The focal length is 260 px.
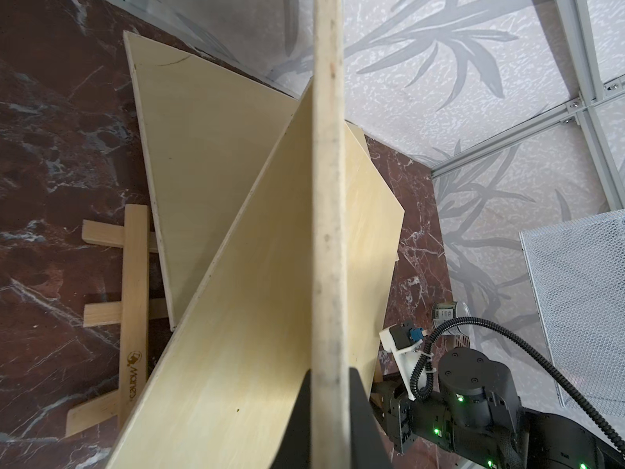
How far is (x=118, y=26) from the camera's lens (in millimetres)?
346

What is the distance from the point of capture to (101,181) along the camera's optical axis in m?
0.301

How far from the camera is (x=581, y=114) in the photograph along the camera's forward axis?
1.864ft

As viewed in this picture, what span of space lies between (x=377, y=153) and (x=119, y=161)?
1.701 ft

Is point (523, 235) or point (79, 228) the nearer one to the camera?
point (79, 228)

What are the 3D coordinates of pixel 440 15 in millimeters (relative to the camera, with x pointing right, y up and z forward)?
(206, 329, 405)

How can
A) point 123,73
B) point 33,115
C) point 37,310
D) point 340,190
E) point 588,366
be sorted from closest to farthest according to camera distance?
point 340,190
point 37,310
point 33,115
point 123,73
point 588,366

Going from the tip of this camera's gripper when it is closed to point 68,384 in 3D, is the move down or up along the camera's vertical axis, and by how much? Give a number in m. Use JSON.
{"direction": "down", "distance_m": 0.076}

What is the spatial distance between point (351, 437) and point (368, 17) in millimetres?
508

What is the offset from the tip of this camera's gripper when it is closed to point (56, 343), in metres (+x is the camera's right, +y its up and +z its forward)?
(-0.236, -0.042, 0.159)

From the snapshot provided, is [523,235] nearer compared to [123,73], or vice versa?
[123,73]

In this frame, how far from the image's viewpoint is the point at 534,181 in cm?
65.1

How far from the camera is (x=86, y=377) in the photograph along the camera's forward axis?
0.260 metres

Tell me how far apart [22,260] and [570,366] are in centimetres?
92.2

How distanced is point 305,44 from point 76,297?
1.485 feet

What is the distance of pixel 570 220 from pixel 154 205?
834mm

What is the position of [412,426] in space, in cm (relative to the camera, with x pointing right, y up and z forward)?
(13.5, -24.2, 34.6)

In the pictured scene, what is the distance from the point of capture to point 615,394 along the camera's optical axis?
0.501 metres

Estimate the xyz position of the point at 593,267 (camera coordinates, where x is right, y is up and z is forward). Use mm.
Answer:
(620, -67, 535)

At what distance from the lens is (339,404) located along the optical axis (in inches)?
2.52

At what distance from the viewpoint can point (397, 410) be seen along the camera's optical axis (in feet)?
1.119

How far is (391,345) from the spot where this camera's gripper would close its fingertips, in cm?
32.0

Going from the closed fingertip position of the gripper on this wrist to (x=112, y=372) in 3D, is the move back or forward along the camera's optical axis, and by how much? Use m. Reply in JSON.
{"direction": "forward", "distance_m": 0.177}

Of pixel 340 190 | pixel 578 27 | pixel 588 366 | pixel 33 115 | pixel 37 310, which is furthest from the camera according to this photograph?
pixel 588 366

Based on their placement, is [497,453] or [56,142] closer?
[497,453]

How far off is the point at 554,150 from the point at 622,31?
9.60 inches

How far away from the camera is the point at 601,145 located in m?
0.540
